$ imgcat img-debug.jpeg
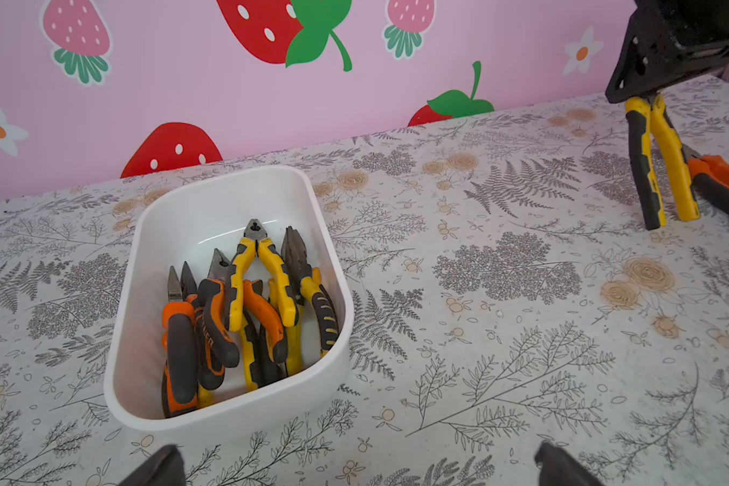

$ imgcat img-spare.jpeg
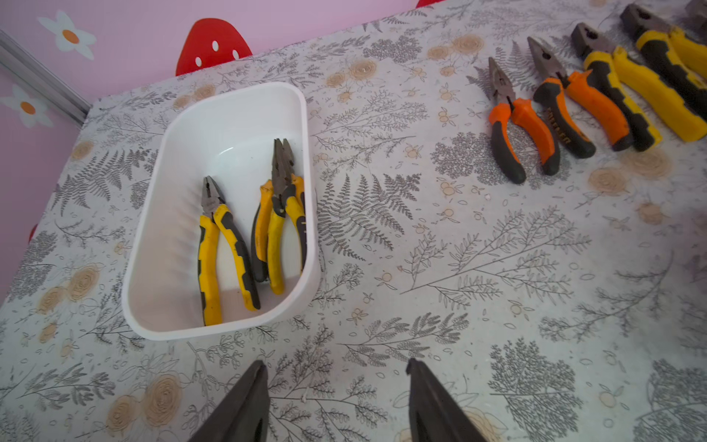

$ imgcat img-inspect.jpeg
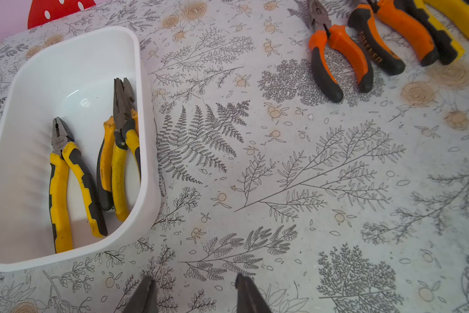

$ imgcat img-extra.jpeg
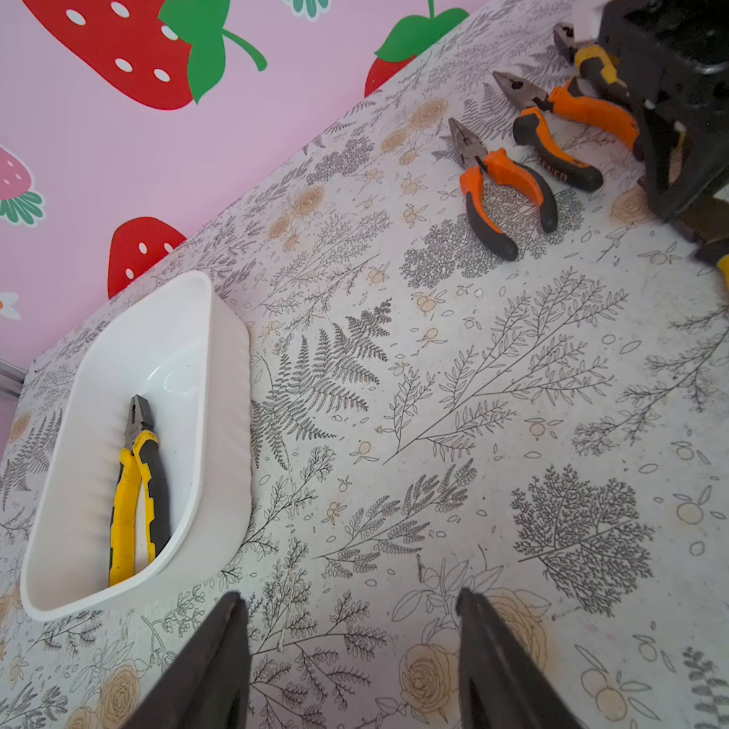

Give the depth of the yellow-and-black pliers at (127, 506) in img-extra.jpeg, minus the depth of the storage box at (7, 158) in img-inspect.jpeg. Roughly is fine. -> 104 millimetres
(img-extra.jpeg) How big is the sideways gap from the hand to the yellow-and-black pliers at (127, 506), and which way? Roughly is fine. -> 190 millimetres to the left
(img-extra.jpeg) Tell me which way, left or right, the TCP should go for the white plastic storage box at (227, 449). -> left
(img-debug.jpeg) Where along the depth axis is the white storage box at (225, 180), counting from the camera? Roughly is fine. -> ~370 millimetres
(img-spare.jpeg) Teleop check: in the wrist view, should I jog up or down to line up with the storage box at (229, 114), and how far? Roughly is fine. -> 69 millimetres up
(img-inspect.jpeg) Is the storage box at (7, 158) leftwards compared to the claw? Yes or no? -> yes
